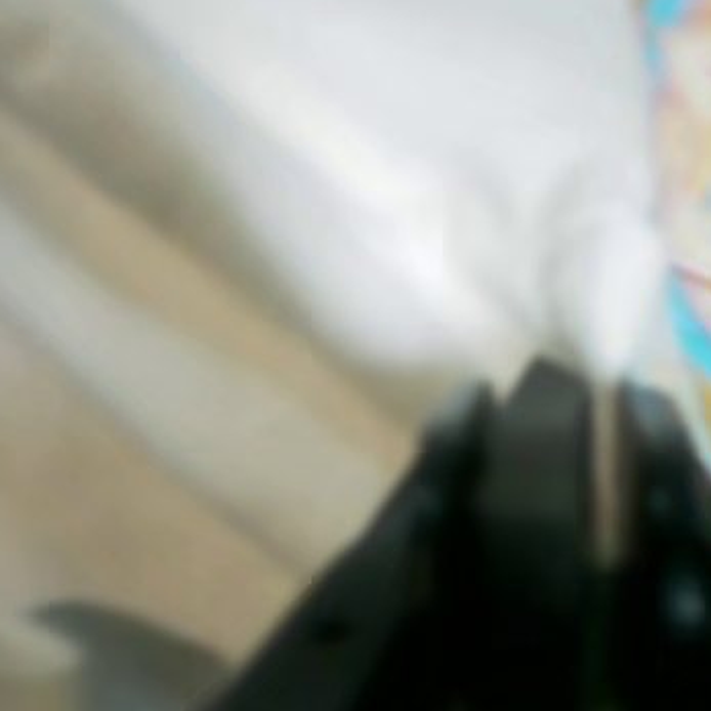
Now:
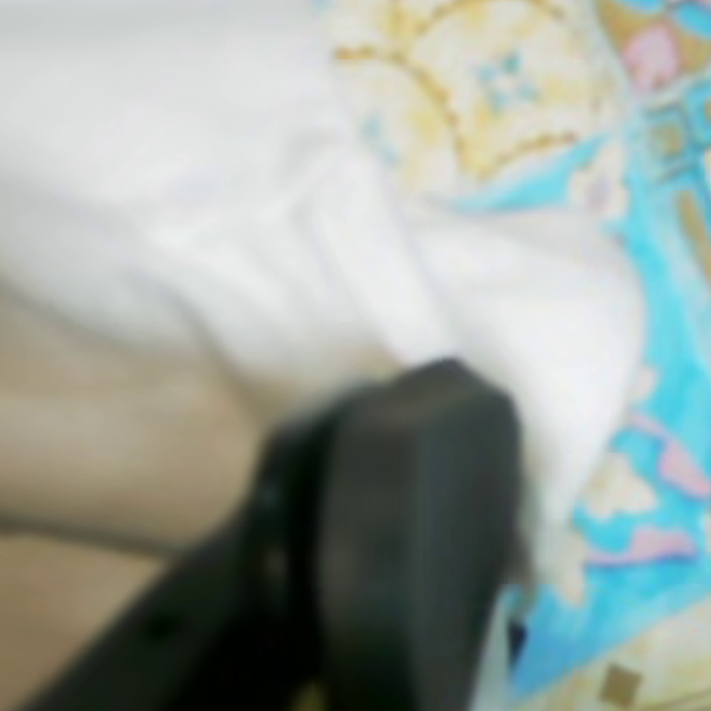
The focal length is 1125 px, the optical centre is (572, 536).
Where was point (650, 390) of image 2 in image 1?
out of view
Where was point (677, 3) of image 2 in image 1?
out of view
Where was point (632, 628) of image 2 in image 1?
out of view
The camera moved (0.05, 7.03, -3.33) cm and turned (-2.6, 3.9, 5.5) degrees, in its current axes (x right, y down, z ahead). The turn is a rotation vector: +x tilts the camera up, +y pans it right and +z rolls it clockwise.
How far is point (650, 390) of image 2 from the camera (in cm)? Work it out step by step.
In image 1: out of view, so can't triangulate
Estimated depth ≈ 22.3 cm
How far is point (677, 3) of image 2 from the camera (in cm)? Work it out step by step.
In image 1: out of view, so can't triangulate
Estimated depth ≈ 22.0 cm
